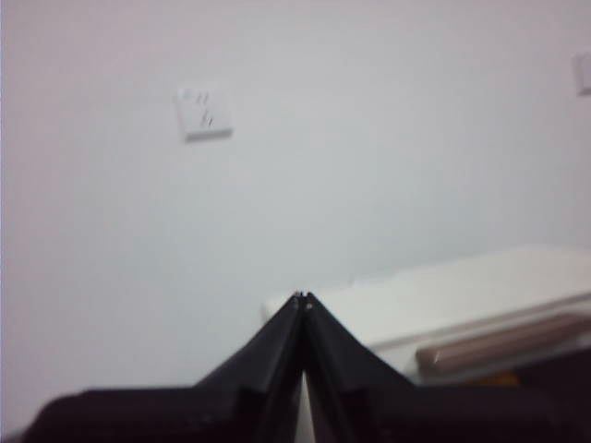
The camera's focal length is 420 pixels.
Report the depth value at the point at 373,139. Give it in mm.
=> 800 mm
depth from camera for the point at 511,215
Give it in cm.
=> 85.7 cm
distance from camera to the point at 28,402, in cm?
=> 70.6 cm
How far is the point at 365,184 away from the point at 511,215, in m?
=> 0.316 m
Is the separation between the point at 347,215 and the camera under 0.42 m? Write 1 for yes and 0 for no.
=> 0
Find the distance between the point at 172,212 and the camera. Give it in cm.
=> 73.1 cm
